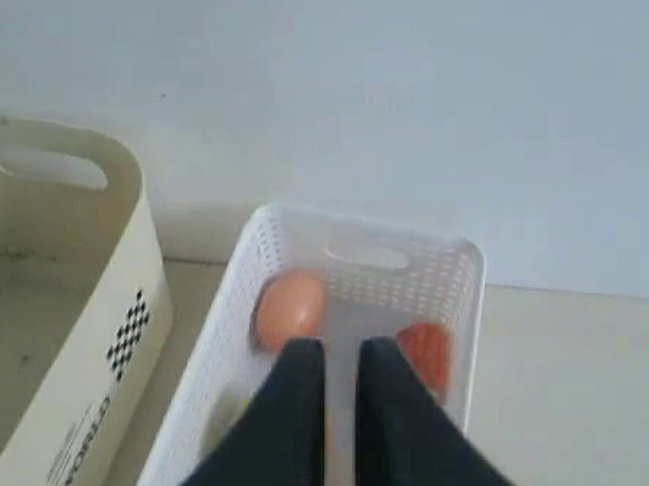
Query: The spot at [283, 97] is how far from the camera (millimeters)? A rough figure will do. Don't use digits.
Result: three hundred eighty-six millimetres
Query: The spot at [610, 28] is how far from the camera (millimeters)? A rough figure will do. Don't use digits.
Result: three hundred twenty-two millimetres
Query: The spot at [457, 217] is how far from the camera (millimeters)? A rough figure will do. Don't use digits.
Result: four hundred fifty millimetres
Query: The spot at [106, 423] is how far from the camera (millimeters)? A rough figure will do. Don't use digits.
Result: four hundred two millimetres
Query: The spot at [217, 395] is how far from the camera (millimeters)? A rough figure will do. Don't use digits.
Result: ninety-six millimetres
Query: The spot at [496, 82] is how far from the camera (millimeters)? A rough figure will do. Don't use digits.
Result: three hundred fifty-seven millimetres
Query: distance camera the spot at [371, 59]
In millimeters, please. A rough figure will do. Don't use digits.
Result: three hundred fifty-six millimetres
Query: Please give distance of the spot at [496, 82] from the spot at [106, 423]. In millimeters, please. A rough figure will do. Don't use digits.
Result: two hundred seventy-eight millimetres
